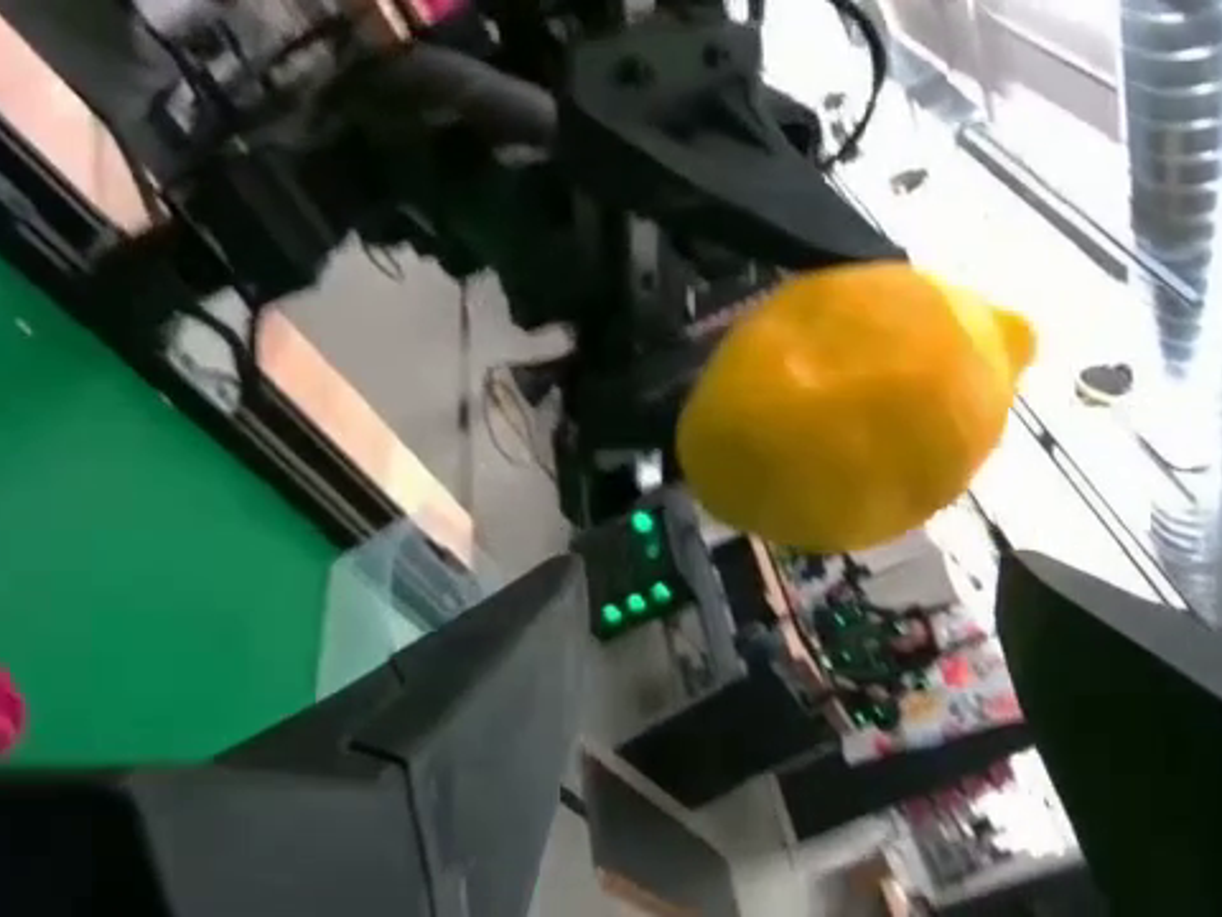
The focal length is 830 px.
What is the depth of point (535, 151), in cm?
23.3
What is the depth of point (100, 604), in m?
0.414
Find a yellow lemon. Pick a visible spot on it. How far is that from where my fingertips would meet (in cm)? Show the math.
Where the fingertips would meet: at (782, 602), depth ≈ 10.9 cm
Yellow lemon: at (851, 396), depth ≈ 13.9 cm
Ahead = object depth − fingertip depth = 13.9 − 10.9 = 3.0 cm
Right of the fingertips ≈ 1.5 cm
Down from the fingertips ≈ -2.9 cm
Total distance = √(ahead² + right² + down²) = √(3.0² + 1.5² + (-2.9)²) = 4.4 cm
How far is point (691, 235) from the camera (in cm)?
18.3
